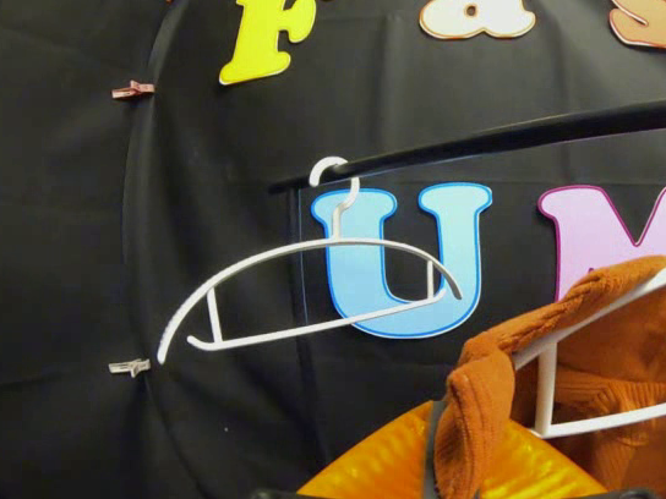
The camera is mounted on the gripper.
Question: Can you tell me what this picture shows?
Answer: An empty white hanger hangs from a dark bar in front of a black cloth decorated with colourful letters, with a ribbed orange-brown garment on another white hanger close to the camera.

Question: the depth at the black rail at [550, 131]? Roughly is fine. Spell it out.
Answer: twenty centimetres

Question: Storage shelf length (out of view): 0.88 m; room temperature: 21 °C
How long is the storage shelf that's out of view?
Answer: The storage shelf is 0.88 m long.

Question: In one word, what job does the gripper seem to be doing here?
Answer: Hanging

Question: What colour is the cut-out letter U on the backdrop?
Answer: The letter U is light blue with a darker blue edge.

